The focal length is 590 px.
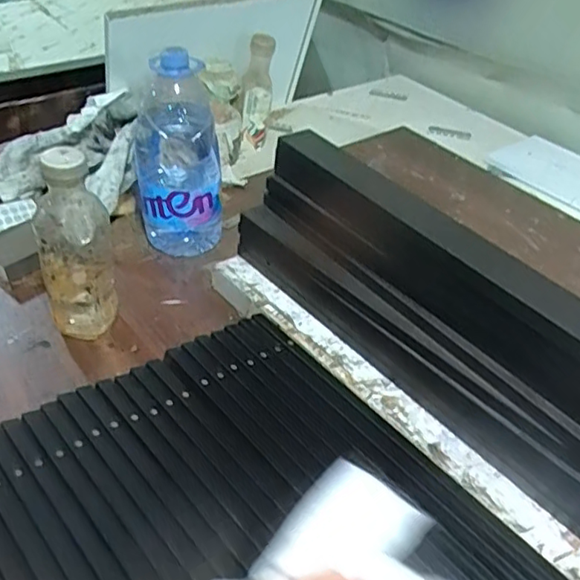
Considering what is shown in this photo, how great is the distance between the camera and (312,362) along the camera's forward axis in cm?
58.7

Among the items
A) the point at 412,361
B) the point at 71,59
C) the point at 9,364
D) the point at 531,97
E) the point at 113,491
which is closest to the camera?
the point at 113,491

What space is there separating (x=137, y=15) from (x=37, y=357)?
485 mm

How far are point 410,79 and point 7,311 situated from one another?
967 millimetres

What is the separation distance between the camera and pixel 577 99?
1.023 m

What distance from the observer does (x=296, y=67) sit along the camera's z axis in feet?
3.444

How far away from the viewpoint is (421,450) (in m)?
0.519

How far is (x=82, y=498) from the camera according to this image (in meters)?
0.477

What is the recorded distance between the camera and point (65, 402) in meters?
0.531

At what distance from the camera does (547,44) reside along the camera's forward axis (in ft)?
3.430

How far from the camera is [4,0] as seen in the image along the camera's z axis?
1213 mm

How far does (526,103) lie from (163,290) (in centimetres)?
77.9

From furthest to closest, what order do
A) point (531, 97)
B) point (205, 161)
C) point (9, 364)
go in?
1. point (531, 97)
2. point (205, 161)
3. point (9, 364)

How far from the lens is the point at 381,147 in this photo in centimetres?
100.0

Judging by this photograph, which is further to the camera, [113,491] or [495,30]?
[495,30]

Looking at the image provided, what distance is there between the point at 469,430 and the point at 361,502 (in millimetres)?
162

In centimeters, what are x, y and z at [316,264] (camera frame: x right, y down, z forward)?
(2.7, -2.6, 59.6)

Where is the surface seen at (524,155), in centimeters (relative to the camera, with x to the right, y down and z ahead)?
(40.9, -23.4, 102.2)

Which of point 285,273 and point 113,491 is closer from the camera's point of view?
point 113,491

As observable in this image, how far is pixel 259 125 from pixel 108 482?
0.662m

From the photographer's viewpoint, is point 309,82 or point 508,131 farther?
point 309,82

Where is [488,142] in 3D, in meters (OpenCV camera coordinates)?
(0.359, -0.267, 1.061)

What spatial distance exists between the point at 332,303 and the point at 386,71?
2.884ft
